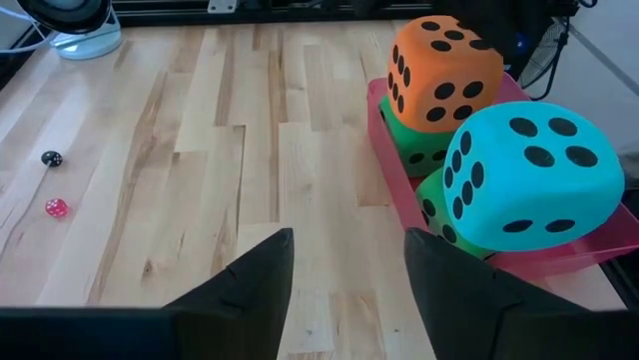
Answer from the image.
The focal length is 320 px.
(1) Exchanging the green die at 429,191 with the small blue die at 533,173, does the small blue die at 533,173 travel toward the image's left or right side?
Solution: Left.
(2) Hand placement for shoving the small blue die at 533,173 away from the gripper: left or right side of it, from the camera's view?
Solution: Left.
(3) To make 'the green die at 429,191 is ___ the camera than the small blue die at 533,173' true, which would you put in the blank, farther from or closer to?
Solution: Farther from.
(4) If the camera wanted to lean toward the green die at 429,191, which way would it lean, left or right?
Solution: Right.
